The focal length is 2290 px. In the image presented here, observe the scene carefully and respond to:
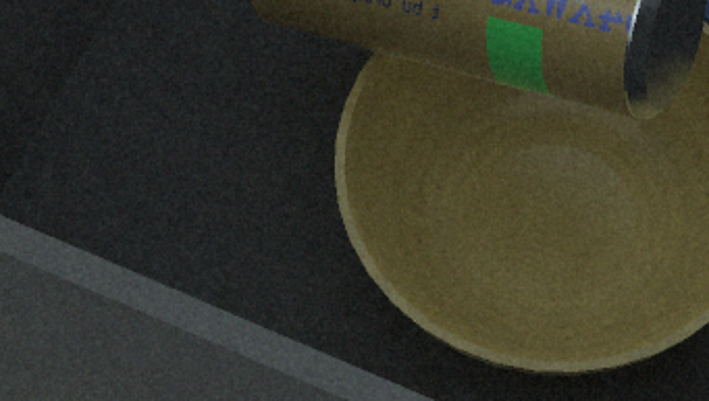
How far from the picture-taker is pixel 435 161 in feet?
2.420

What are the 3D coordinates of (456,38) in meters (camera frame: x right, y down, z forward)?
(0.030, -0.047, 0.663)

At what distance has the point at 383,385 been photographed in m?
0.485

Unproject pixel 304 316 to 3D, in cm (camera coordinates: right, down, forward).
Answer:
(-1.6, 3.7, 72.6)

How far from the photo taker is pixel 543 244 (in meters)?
0.729

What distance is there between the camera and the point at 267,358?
1.601ft

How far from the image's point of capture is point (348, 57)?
0.765 metres

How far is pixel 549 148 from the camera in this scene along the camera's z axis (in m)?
0.744

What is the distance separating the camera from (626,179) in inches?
29.05

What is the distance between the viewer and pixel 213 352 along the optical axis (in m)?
0.496
